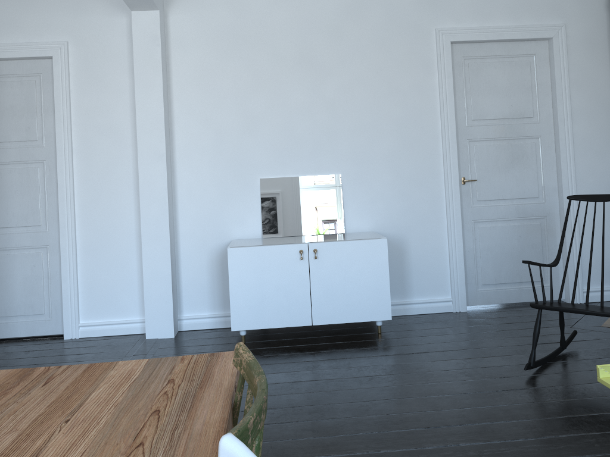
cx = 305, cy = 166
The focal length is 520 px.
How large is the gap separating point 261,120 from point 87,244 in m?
1.78

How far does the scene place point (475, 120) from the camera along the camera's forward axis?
467cm

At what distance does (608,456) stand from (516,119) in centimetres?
307

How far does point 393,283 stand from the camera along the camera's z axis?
4.52 metres

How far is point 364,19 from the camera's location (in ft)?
15.0

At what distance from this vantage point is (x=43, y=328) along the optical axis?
4.38 metres

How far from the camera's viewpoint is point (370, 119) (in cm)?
455

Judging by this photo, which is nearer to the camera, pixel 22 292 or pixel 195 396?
pixel 195 396

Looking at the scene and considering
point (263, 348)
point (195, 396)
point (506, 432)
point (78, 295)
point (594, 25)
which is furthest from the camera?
point (594, 25)

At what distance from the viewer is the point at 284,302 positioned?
3.90 metres

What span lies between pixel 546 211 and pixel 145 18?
383cm

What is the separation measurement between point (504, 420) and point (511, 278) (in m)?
2.30

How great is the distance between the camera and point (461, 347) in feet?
11.8

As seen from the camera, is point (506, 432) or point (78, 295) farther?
point (78, 295)

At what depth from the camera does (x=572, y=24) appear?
4.69 metres

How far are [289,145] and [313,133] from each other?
230mm

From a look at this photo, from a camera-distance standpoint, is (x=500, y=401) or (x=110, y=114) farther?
(x=110, y=114)

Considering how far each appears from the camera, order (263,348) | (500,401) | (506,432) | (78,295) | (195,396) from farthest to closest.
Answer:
1. (78,295)
2. (263,348)
3. (500,401)
4. (506,432)
5. (195,396)

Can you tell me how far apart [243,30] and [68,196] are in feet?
6.64

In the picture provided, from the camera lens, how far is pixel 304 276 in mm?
3918

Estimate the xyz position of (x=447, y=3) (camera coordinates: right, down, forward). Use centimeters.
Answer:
(126, -143, 462)

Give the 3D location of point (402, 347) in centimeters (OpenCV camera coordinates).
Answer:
(68, 127, 367)

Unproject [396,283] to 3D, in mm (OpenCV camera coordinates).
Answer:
(788, 1014, 4520)
